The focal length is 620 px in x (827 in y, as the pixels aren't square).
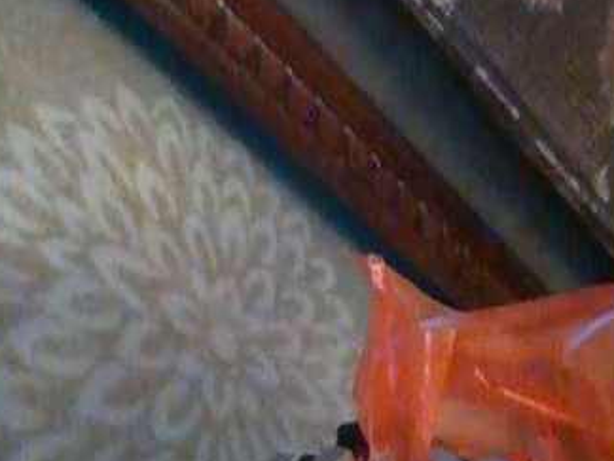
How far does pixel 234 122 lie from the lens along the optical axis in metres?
0.723

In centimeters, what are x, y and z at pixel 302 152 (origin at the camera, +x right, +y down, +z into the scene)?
(-0.4, -6.1, 64.8)

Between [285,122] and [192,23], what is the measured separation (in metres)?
0.117

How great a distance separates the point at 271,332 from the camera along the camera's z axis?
0.622 m

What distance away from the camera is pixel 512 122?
1.801ft

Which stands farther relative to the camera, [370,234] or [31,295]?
[370,234]

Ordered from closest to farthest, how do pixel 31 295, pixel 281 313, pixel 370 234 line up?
pixel 31 295 → pixel 281 313 → pixel 370 234

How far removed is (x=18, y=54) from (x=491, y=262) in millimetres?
538

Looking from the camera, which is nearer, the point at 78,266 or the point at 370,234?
the point at 78,266

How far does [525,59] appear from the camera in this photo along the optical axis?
0.515m

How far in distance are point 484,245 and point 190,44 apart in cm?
38.7

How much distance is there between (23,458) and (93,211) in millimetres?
175

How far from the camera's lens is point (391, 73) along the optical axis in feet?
2.041

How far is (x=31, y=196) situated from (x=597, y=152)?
49.2cm

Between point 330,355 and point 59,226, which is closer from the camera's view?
point 59,226

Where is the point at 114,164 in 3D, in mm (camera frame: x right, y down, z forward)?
(-172, -45, 568)

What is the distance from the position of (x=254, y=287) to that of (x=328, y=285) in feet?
0.405

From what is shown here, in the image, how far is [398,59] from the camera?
614 mm

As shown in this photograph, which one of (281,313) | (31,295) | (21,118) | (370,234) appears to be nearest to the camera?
(31,295)

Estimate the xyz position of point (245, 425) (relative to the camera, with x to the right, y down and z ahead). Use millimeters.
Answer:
(-53, 128, 544)

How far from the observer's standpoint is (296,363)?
630mm

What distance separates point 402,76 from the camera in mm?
626

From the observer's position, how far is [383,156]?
66.5 cm
